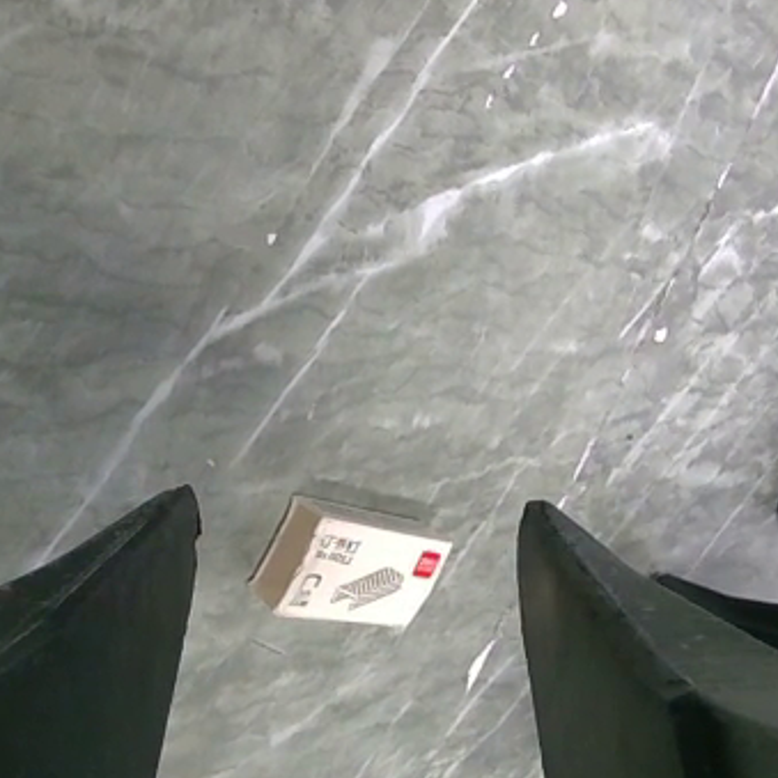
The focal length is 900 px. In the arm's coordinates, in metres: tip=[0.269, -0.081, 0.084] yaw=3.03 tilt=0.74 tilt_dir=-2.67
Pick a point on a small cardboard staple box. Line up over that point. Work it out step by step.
Small cardboard staple box: at (352, 563)
Going straight down, the gripper lands at: (165, 356)
Error right in the image ≈ 0.040 m
Error up in the image ≈ -0.069 m
Image right, in the arm's axes = (cos(yaw), sin(yaw)) = (cos(3.03), sin(3.03)) = (-0.994, 0.111)
Image up, in the arm's axes = (-sin(yaw), cos(yaw)) = (-0.111, -0.994)
Move = error right × image right + error up × image up = 0.040 × (-0.994, 0.111) + (-0.069) × (-0.111, -0.994) = (-0.032, 0.073) m
New position = tip + move = (0.269, -0.081) + (-0.032, 0.073) = (0.237, -0.008) m
Distance to move = √((-0.032)² + 0.073²) = 0.080 m
Lined up already (within 0.02 m)? 0.080 ≥ 0.02, so no
